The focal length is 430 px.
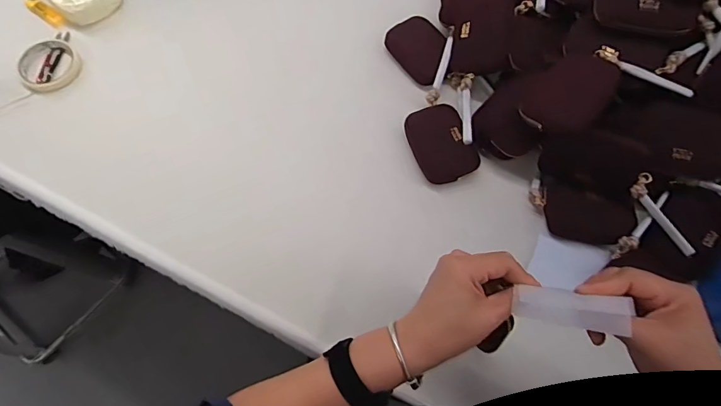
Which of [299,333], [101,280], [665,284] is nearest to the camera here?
[665,284]

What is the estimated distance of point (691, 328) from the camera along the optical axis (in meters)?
0.33

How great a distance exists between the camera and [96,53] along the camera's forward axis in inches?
27.75

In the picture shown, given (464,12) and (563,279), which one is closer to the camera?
(563,279)

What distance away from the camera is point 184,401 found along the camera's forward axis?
1343 millimetres

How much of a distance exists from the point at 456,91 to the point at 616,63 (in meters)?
0.21

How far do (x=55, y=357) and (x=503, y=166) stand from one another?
1.38 m

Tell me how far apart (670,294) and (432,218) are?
29.5 centimetres

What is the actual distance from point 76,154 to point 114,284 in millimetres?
839

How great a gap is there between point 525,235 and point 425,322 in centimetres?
29.8

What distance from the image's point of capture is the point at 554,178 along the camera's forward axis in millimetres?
590

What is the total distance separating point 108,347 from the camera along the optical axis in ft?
4.33

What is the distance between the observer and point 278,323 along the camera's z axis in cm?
54.6

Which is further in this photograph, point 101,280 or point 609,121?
point 101,280

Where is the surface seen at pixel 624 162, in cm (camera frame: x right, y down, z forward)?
(34.2, -5.3, 56.2)

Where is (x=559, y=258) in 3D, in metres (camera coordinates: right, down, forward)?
(0.265, 0.074, 0.578)

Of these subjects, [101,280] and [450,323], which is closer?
[450,323]

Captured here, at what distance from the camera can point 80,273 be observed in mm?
1322

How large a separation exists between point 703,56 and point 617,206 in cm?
21.7

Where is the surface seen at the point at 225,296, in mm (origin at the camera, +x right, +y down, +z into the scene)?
(-173, 121, 559)

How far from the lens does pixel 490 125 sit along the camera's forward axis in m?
0.59

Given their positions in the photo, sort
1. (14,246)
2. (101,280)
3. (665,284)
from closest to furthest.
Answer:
(665,284)
(14,246)
(101,280)

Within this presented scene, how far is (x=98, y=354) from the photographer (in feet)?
4.30
